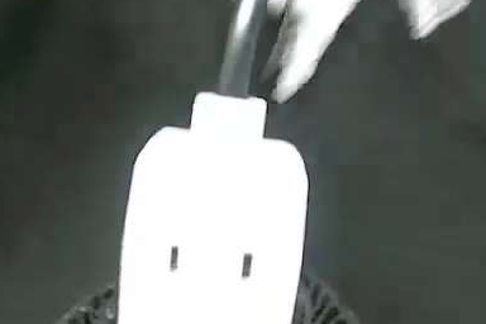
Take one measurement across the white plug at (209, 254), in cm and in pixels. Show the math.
Real span ~ 3.5 cm
Endpoints: (123, 245), (301, 264)
Span in the image = sqrt((301 - 123)**2 + (264 - 245)**2) = 179 px
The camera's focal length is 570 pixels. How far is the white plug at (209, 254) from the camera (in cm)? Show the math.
Distance = focal length * real span / span in the image = 570 * 3.5 / 179 = 11.1 cm
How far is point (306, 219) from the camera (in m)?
0.288
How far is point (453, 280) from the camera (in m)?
0.310
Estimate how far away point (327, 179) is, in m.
0.290
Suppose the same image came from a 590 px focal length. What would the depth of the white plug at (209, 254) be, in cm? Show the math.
Distance = focal length * real span / span in the image = 590 * 3.5 / 179 = 11.5 cm
